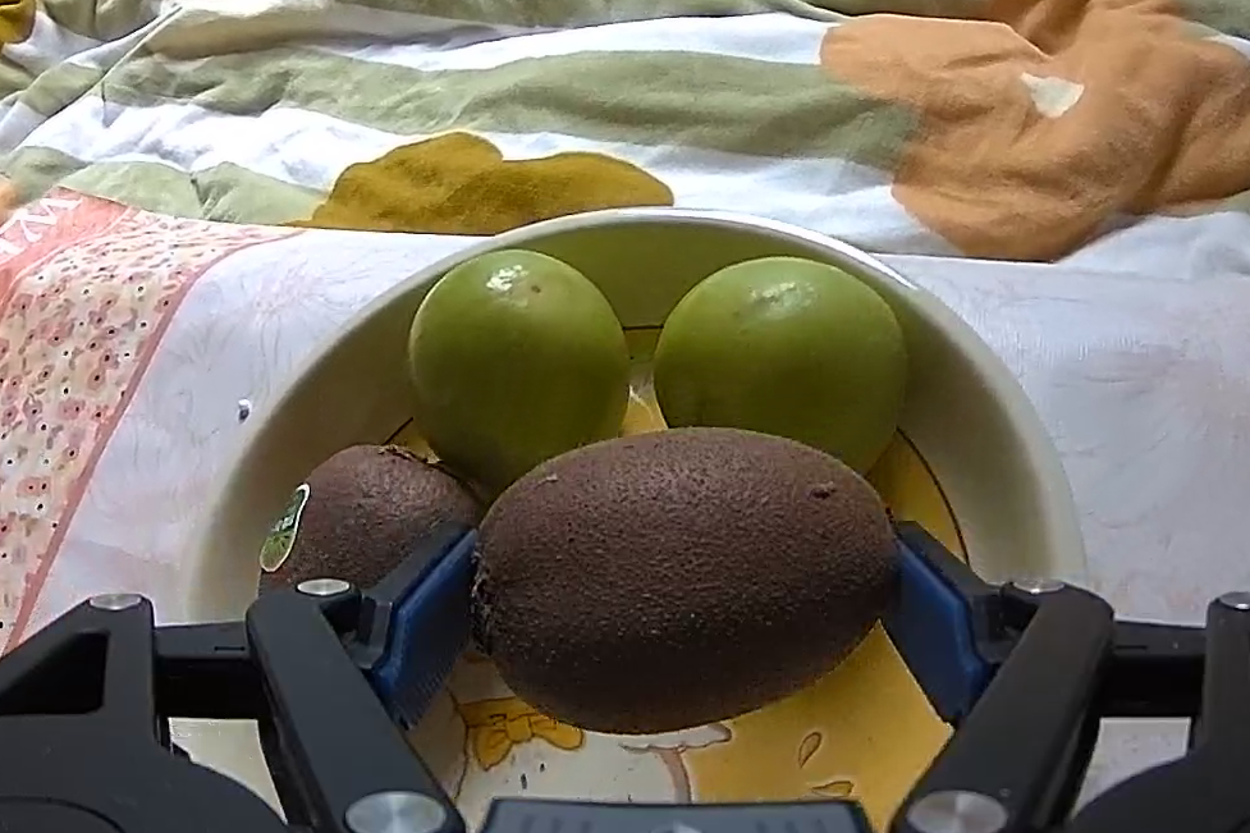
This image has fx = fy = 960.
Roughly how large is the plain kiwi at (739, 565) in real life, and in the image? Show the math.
Actual size ≈ 5.8 cm
Opposite edges: (475, 618), (894, 534)
Size in the image = √((894 - 475)² + (618 - 534)²) = 427 px
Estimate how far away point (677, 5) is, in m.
0.660
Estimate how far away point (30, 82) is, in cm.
85.0
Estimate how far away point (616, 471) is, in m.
0.127
